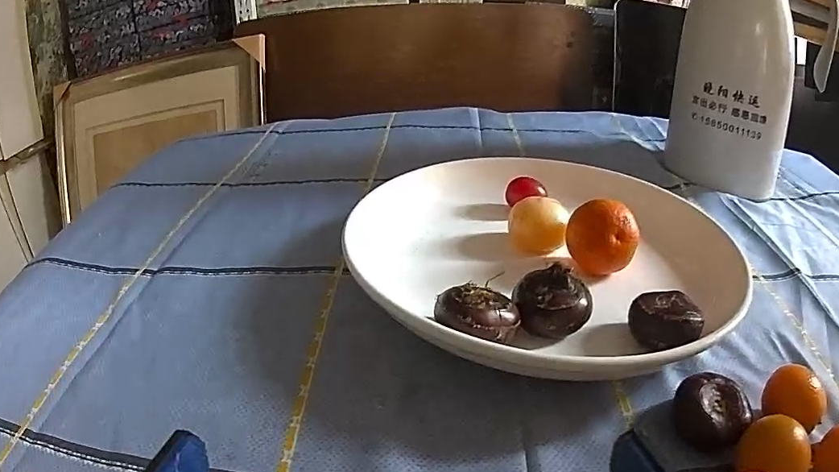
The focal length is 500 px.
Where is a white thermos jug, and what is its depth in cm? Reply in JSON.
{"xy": [734, 78], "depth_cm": 37.4}
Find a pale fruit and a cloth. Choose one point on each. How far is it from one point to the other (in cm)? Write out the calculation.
Pale fruit: pixel (537, 220), depth ≈ 31.3 cm
Cloth: pixel (202, 304), depth ≈ 30.4 cm
Gap in the image plane ≈ 22.5 cm
Depth gap = 31.3 - 30.4 = 0.9 cm
Distance = sqrt(gap in the image plane^2 + depth gap^2) = sqrt(22.5^2 + 0.9^2) = 22.5 cm
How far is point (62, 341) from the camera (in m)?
0.270
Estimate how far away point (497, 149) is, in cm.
53.5
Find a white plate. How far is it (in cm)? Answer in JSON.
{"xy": [425, 231], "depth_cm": 35.0}
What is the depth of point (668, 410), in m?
0.216
